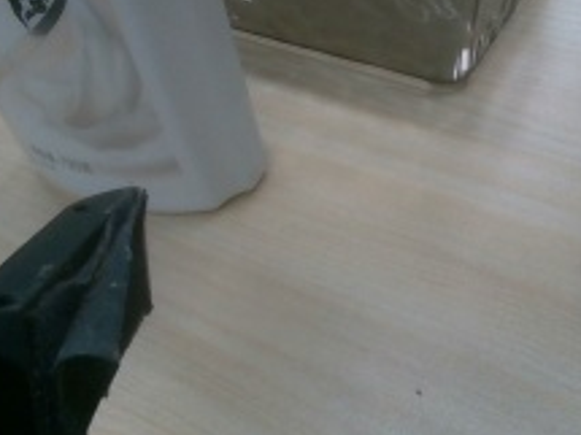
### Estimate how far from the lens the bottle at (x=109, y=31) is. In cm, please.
15.2

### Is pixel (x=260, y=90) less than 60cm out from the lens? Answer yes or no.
Yes.

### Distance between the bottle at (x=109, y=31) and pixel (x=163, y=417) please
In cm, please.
10.6

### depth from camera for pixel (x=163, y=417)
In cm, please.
16.8

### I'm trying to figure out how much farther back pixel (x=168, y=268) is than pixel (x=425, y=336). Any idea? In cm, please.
2.8

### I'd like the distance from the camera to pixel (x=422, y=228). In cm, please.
19.6

